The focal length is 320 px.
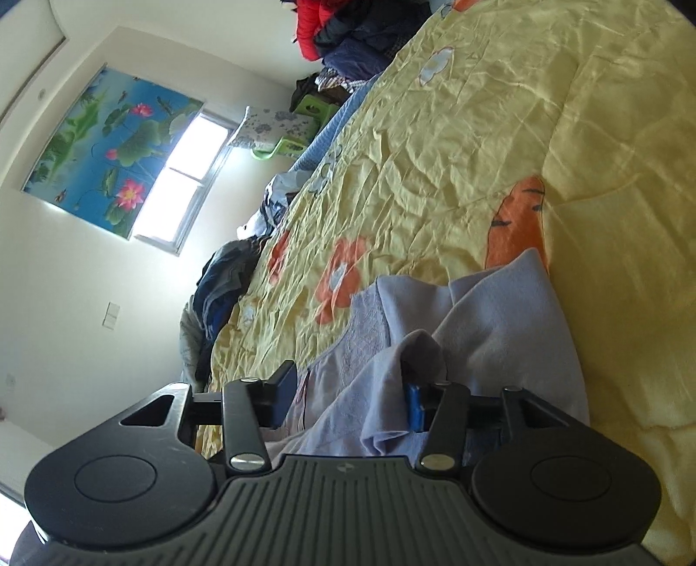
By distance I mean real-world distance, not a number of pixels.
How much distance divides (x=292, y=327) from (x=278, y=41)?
249.8 cm

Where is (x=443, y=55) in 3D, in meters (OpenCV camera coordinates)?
(0.120, -0.281, 0.299)

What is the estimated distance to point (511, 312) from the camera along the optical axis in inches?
4.53

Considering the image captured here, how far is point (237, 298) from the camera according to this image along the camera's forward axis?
2.701 feet

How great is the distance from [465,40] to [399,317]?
1.063ft

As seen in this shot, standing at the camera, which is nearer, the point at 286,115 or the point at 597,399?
the point at 597,399

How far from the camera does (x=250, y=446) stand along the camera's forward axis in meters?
0.06

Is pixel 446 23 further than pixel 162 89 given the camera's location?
No

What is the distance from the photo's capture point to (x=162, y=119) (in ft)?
6.54

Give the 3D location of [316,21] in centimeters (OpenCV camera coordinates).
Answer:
(-11.5, -118.2, 104.9)

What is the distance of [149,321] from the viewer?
6.483 feet

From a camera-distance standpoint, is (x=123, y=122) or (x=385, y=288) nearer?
(x=385, y=288)

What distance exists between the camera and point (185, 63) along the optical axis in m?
2.05

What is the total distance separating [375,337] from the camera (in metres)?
0.22

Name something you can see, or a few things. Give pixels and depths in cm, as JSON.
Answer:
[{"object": "green stool", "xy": [315, 107], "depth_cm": 206.0}]

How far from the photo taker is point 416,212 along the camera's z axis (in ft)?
0.81

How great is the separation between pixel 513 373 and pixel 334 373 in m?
0.17

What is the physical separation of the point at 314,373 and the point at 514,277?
0.21 metres
